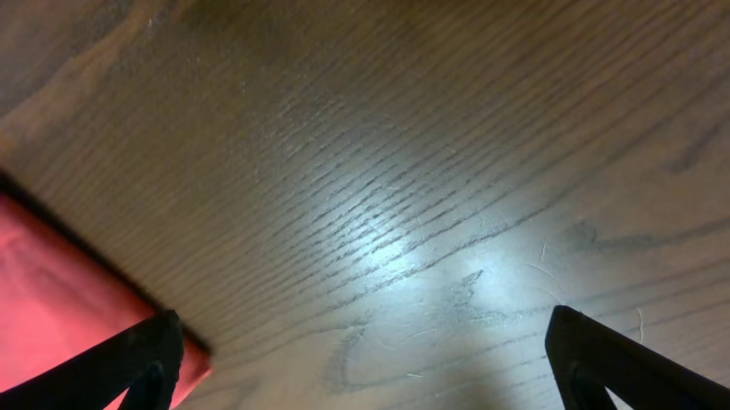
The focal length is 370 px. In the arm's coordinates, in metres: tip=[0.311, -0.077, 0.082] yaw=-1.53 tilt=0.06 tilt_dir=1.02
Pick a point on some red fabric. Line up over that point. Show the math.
Red fabric: pixel (70, 305)
Spot straight below the gripper: (372, 200)
Error right in the image ≈ -0.178 m
Error up in the image ≈ -0.072 m
Image right, in the arm's axes = (cos(yaw), sin(yaw)) = (cos(-1.53), sin(-1.53)) = (0.041, -0.999)
Image up, in the arm's axes = (-sin(yaw), cos(yaw)) = (0.999, 0.041)
Move = error right × image right + error up × image up = -0.178 × (0.041, -0.999) + (-0.072) × (0.999, 0.041) = (-0.079, 0.175) m
Target = tip + move = (0.311, -0.077) + (-0.079, 0.175) = (0.232, 0.098) m
Distance to move = √((-0.079)² + 0.175²) = 0.192 m
Lined up before moving (within 0.02 m)? 0.192 ≥ 0.02, so no
